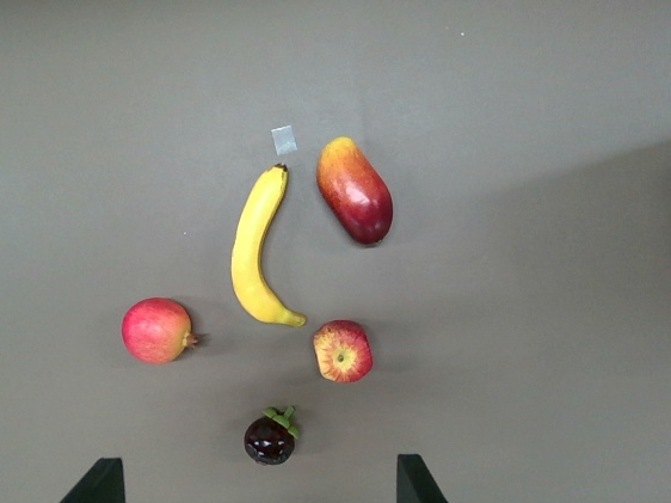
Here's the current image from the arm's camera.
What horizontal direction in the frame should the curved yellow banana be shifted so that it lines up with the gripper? Right.
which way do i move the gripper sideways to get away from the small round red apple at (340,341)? Left.
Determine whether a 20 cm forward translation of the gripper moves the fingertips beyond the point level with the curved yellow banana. No.
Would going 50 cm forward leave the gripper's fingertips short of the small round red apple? No.
